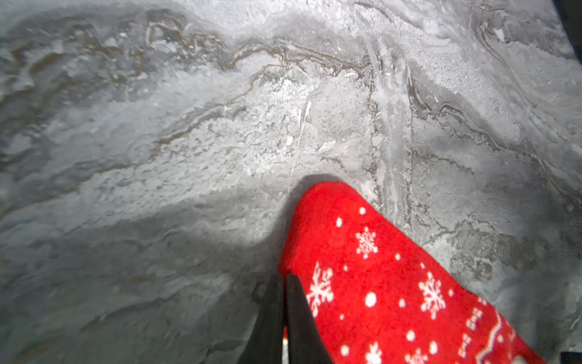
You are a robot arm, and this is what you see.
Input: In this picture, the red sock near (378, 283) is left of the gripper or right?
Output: I'm going with right.
